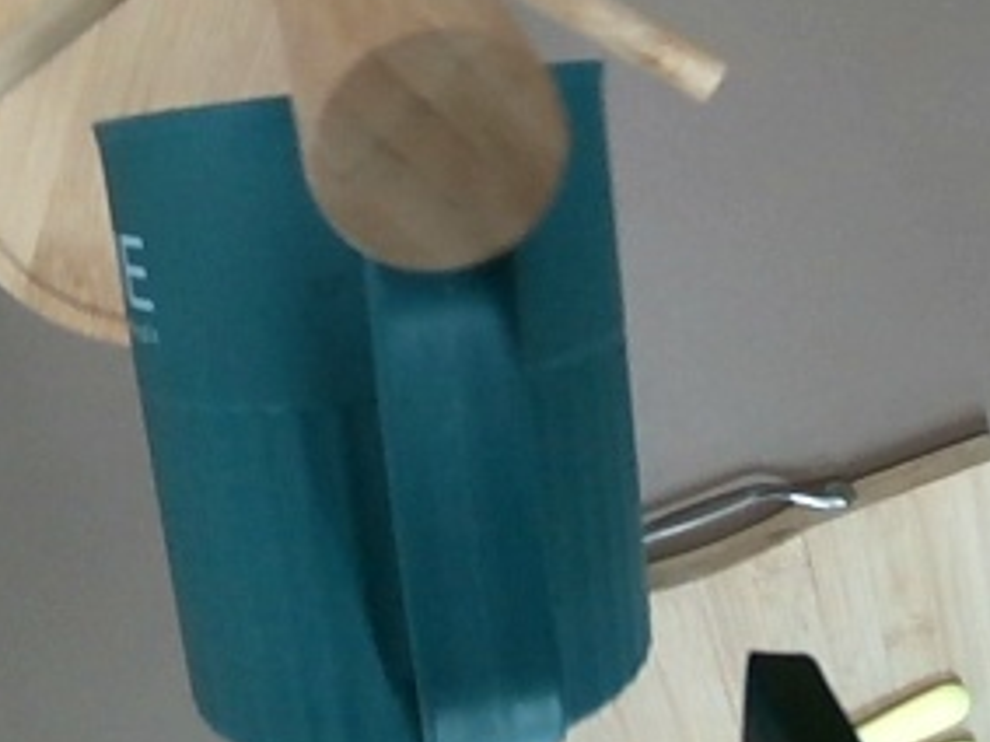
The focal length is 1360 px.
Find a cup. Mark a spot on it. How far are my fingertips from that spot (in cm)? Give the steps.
Where the fingertips would meet: pixel (342, 731), depth ≈ 16.4 cm
Cup: pixel (397, 484), depth ≈ 15.6 cm
Forward = object depth − fingertip depth = 15.6 − 16.4 = -0.8 cm
Right of the fingertips ≈ 0.7 cm
Down from the fingertips ≈ -3.2 cm
Straight-line distance = √(forward² + right² + down²) = √((-0.8)² + 0.7² + (-3.2)²) = 3.4 cm
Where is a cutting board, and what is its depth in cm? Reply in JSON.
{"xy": [900, 589], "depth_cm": 53.2}
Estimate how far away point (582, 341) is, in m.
0.172
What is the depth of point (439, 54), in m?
0.119
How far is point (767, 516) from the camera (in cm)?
52.3
